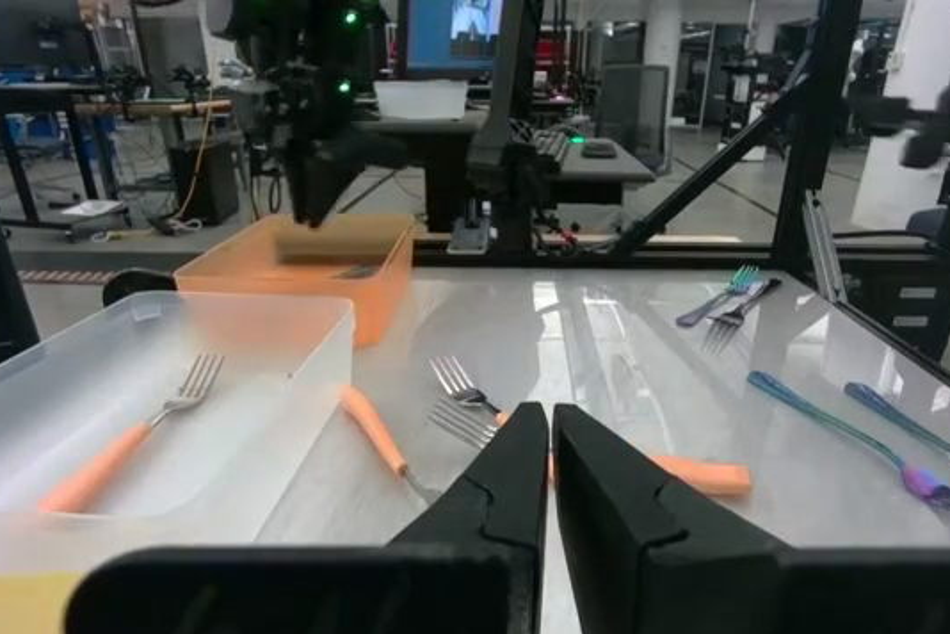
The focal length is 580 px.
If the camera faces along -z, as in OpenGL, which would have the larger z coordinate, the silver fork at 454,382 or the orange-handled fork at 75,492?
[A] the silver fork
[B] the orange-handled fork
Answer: [B]
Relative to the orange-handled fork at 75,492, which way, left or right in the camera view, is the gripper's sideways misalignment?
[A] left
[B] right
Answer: [B]
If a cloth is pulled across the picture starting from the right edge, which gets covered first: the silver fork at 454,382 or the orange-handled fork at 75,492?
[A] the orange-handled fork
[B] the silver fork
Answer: [B]
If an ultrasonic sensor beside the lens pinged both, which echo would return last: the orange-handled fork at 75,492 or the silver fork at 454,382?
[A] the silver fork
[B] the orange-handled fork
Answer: [A]
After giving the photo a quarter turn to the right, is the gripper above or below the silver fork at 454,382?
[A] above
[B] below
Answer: [B]
